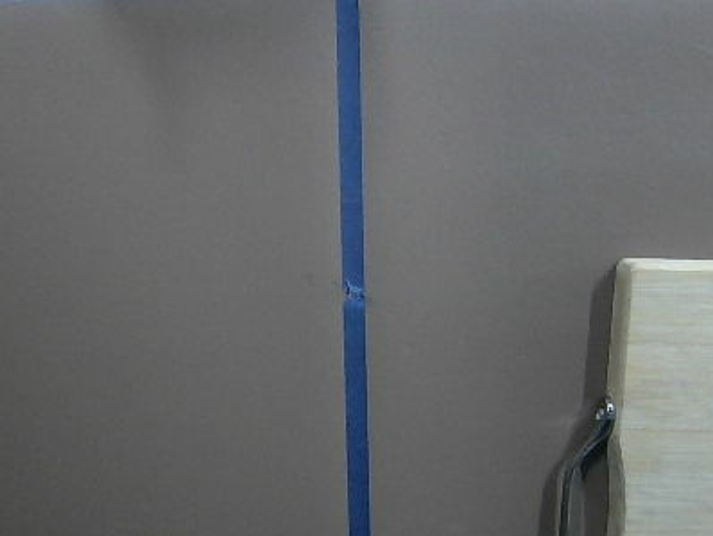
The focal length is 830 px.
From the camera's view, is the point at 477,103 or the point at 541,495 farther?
the point at 541,495

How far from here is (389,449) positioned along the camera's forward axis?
38.5cm

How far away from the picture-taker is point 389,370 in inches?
14.91

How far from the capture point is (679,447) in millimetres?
377

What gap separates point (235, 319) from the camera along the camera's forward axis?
37.1cm

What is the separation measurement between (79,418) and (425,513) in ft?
0.54

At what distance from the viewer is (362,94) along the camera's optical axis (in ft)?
1.18

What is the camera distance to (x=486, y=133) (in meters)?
0.36

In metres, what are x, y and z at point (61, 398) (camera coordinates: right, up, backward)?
(-0.132, -0.059, -0.373)

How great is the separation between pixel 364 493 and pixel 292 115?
175 mm

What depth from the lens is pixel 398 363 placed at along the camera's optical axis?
0.38m

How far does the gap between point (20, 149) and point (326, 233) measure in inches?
5.41

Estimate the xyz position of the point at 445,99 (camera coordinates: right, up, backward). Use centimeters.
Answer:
(3.8, 7.3, -36.1)

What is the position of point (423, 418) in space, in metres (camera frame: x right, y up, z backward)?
(0.030, -0.068, -0.383)

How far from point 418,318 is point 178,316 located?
0.11m

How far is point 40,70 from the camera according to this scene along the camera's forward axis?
0.35 meters

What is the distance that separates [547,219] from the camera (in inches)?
14.62

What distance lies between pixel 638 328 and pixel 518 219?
0.229ft

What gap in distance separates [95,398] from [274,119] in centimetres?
14.9

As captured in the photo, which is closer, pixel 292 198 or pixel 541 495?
pixel 292 198
